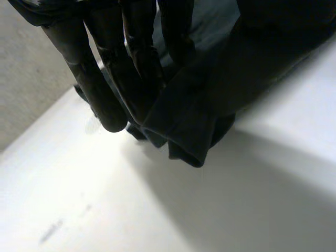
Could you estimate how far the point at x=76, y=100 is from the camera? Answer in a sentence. The depth of the point at x=76, y=100 is 0.557m.
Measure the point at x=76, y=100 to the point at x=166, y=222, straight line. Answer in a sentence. The actual distance between the point at x=76, y=100 and the point at x=166, y=222 is close to 0.502m.
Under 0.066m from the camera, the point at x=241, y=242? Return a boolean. False
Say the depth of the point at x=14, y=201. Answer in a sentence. Measured from the camera, the point at x=14, y=201 is 0.311m away.
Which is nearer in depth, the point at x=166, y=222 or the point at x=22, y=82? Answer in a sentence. Comparing the point at x=166, y=222 with the point at x=22, y=82, the nearer to the camera is the point at x=166, y=222.
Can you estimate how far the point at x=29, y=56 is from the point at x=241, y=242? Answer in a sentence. The 3D distance between the point at x=241, y=242 and the point at x=29, y=56 comes to 0.733m.
